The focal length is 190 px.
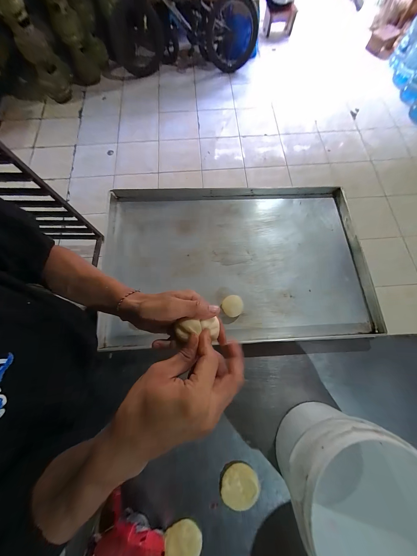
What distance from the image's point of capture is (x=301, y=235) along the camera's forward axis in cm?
56.0

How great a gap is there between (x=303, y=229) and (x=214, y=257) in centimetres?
28.9

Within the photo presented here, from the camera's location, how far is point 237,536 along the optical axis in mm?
378

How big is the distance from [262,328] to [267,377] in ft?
0.391

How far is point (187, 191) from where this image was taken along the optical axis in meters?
0.570

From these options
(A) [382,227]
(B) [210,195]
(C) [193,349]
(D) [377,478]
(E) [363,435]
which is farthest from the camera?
(A) [382,227]

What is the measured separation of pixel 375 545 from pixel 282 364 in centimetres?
29.4

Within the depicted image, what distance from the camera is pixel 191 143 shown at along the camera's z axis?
6.018 ft

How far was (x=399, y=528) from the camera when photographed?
1.042 feet

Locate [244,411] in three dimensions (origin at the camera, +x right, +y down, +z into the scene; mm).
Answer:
(86, 316, 437)

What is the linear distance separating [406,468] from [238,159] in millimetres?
2021

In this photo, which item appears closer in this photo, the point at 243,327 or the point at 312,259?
the point at 243,327

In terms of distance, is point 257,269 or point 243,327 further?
point 257,269

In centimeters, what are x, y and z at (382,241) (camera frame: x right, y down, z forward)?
(140.8, -30.0, 150.1)

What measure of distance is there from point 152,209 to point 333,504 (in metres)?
0.830

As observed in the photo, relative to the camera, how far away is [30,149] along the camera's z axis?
187.7 cm

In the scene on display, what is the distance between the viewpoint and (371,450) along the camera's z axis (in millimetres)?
385

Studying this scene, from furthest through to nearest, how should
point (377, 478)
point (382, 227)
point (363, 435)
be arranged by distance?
point (382, 227)
point (377, 478)
point (363, 435)

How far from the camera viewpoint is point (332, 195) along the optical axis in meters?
0.588

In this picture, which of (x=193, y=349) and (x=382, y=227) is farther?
(x=382, y=227)

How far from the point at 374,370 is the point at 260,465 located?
0.354 m

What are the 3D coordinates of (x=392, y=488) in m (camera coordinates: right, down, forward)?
(0.340, 0.388, 0.341)

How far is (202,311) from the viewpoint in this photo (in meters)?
0.226
